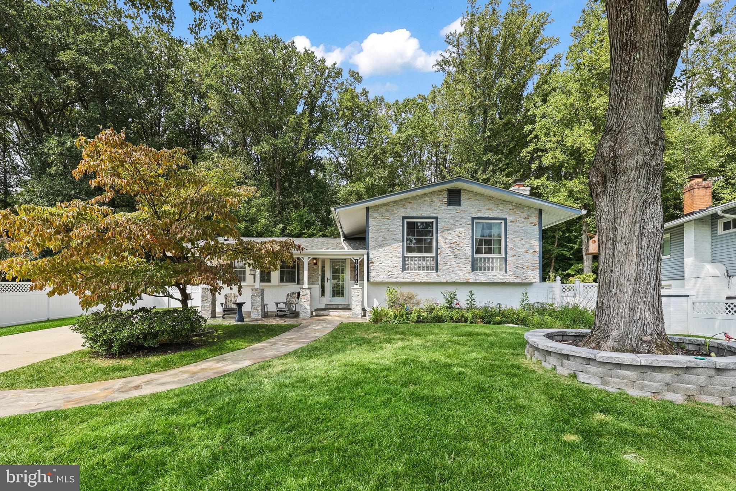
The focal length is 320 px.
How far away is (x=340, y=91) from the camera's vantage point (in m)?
25.4

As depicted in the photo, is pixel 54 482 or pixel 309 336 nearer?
pixel 54 482

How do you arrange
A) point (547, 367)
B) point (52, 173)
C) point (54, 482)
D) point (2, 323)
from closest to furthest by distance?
point (54, 482)
point (547, 367)
point (2, 323)
point (52, 173)

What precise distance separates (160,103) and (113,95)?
3411 millimetres

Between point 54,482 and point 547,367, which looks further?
point 547,367

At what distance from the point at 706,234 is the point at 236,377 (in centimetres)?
1699

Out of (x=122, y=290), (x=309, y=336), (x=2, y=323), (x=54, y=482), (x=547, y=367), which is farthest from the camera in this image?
(x=2, y=323)

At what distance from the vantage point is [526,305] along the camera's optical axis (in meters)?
11.5

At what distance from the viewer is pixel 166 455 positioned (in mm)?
2730

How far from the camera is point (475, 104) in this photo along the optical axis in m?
21.1

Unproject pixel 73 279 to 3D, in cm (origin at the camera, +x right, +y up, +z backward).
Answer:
(-546, -63, -588)

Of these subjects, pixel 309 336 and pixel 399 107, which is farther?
pixel 399 107

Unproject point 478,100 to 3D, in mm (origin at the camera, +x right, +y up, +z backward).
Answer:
(7342, 9615, -21031)

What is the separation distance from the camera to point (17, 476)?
8.16 ft

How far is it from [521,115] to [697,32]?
36.8 feet

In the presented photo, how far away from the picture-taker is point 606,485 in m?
2.34

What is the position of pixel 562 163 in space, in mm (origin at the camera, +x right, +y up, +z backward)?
(11241, 4733, -18344)

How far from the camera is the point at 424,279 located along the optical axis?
38.9 feet

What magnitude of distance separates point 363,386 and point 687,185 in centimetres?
1713

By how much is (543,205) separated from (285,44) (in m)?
22.3

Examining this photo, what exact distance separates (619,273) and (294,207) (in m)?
22.6

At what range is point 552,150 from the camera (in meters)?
17.8

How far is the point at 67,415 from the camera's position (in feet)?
11.5
